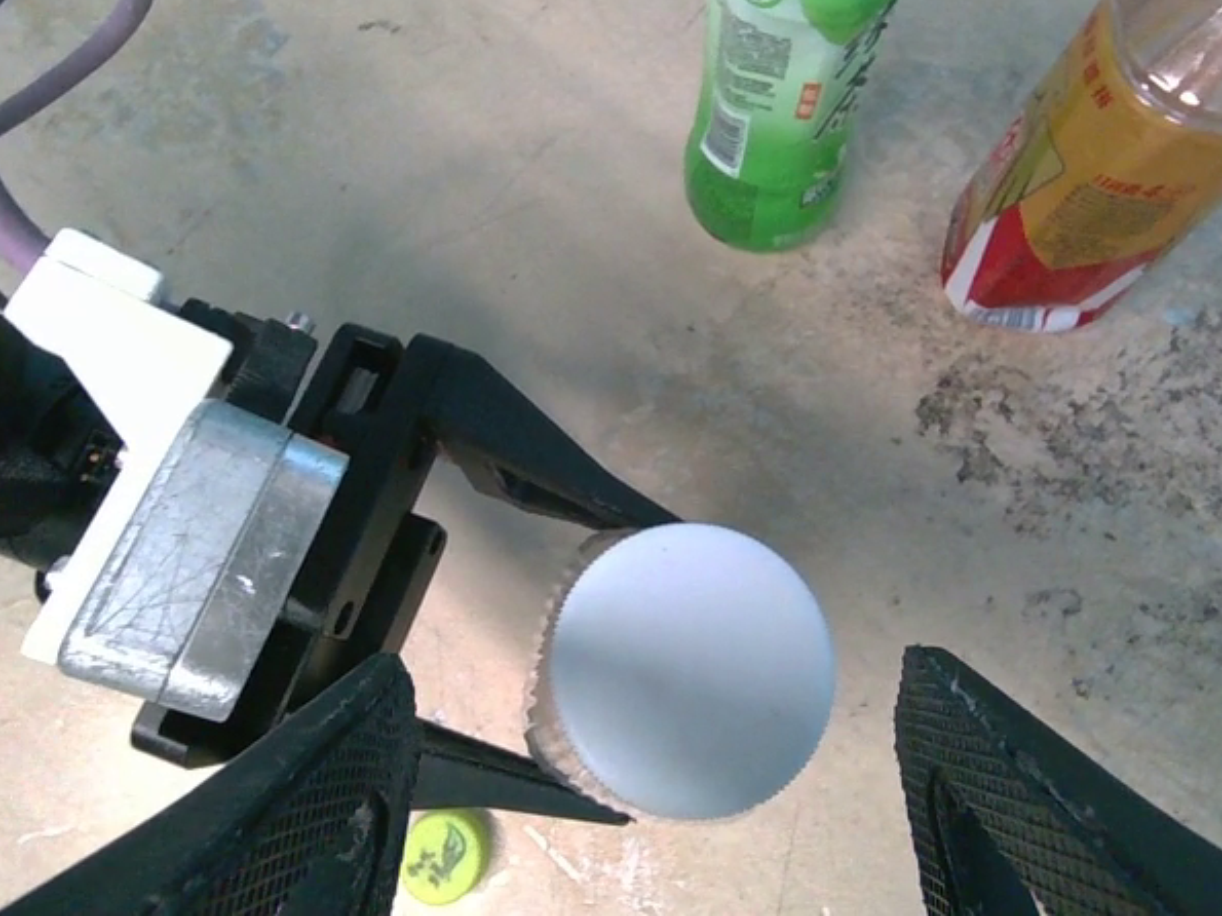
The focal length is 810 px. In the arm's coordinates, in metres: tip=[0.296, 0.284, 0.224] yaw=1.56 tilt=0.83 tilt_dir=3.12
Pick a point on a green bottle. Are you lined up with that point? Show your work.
Green bottle: pixel (779, 95)
Where the gripper would land, going straight down: (656, 702)
Error right in the picture: about 0.042 m
Error up in the picture: about 0.190 m
Picture right, in the arm's axes = (cos(yaw), sin(yaw)) = (cos(1.56), sin(1.56)) = (0.011, 1.000)
Picture up, in the arm's axes = (-sin(yaw), cos(yaw)) = (-1.000, 0.011)
Move = error right * picture right + error up * picture up = 0.042 * (0.011, 1.000) + 0.190 * (-1.000, 0.011) = (-0.190, 0.044) m
Target = tip + move = (0.296, 0.284) + (-0.190, 0.044) = (0.106, 0.328) m
Distance to move = sqrt((-0.190)^2 + 0.044^2) = 0.195 m
Lined up (within 0.02 m)? 0.195 >= 0.02, so no
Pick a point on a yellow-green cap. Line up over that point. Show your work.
Yellow-green cap: pixel (444, 855)
Where the gripper would land, going straight down: (656, 702)
Error right in the picture: about -0.073 m
Error up in the picture: about -0.050 m
Picture right, in the arm's axes = (cos(yaw), sin(yaw)) = (cos(1.56), sin(1.56)) = (0.011, 1.000)
Picture up, in the arm's axes = (-sin(yaw), cos(yaw)) = (-1.000, 0.011)
Move = error right * picture right + error up * picture up = -0.073 * (0.011, 1.000) + (-0.050) * (-1.000, 0.011) = (0.049, -0.074) m
Target = tip + move = (0.296, 0.284) + (0.049, -0.074) = (0.345, 0.210) m
Distance to move = sqrt(0.049^2 + (-0.074)^2) = 0.089 m
Lined up to begin with (within 0.02 m)? 0.089 >= 0.02, so no
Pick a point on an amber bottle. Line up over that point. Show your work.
Amber bottle: pixel (1108, 157)
Where the gripper would land, going straight down: (656, 702)
Error right in the picture: about 0.136 m
Error up in the picture: about 0.152 m
Picture right, in the arm's axes = (cos(yaw), sin(yaw)) = (cos(1.56), sin(1.56)) = (0.011, 1.000)
Picture up, in the arm's axes = (-sin(yaw), cos(yaw)) = (-1.000, 0.011)
Move = error right * picture right + error up * picture up = 0.136 * (0.011, 1.000) + 0.152 * (-1.000, 0.011) = (-0.151, 0.138) m
Target = tip + move = (0.296, 0.284) + (-0.151, 0.138) = (0.145, 0.422) m
Distance to move = sqrt((-0.151)^2 + 0.138^2) = 0.205 m
Lined up to begin with (within 0.02 m)? 0.205 >= 0.02, so no
